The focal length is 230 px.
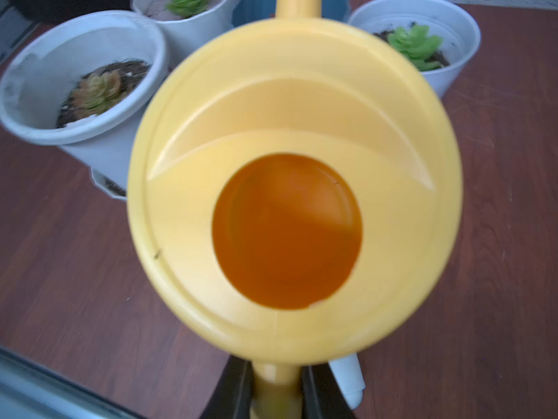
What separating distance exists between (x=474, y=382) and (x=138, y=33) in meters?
0.492

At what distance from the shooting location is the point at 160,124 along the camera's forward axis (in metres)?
0.063

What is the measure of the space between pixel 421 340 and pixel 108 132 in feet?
1.190

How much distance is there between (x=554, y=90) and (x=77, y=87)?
0.683 meters

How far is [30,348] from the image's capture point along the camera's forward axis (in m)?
0.265

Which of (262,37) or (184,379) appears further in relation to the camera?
(184,379)

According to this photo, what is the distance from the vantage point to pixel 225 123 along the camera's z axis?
61 millimetres

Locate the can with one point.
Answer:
(294,109)

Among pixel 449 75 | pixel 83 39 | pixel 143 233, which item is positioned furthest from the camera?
pixel 83 39

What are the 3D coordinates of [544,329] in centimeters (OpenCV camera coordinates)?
(27.5, 11.5, 24.7)

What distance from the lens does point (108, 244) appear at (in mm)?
311

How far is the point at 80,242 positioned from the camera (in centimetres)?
31.4

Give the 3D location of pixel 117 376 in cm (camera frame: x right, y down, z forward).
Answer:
(-17.2, 16.5, 24.9)

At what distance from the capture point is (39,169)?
371 mm

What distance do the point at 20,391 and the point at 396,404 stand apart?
0.389 metres

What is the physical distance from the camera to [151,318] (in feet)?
0.887

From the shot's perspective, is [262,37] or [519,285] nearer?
[262,37]

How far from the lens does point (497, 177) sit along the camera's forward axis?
31.6 centimetres
